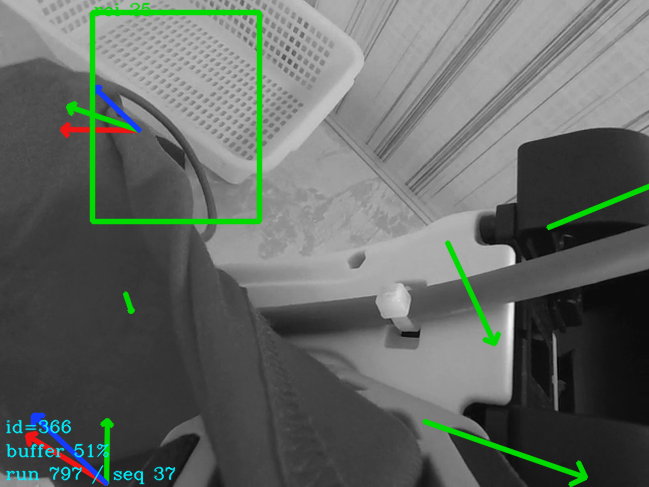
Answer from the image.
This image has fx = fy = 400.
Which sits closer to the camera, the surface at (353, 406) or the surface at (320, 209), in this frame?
The surface at (353, 406), by the look of it.
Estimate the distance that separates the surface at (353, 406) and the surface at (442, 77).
It's about 0.517 metres.
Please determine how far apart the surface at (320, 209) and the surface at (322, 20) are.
About 0.245 metres apart.
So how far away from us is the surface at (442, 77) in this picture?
About 0.504 metres.
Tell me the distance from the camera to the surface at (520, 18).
The camera is 0.411 metres from the surface at (520, 18).
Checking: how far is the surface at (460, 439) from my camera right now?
About 0.060 metres.
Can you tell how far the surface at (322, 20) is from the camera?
Somewhere near 0.511 metres.
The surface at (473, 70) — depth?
0.474 metres or so.
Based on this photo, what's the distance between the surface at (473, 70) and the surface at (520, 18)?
I'd say 0.074 metres.
